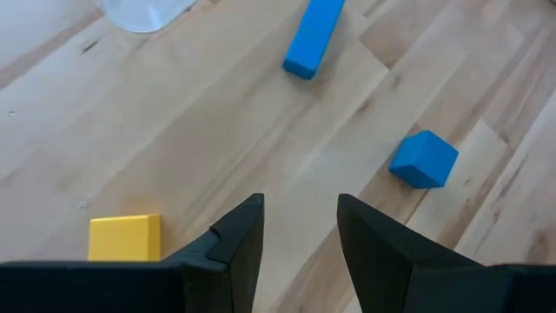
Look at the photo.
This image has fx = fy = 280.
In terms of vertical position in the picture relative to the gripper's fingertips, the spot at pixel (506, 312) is further down.
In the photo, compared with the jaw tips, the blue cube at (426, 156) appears higher.
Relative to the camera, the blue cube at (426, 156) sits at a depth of 197mm.
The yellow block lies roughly 106mm from the fingertips.
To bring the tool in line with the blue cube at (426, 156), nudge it right.
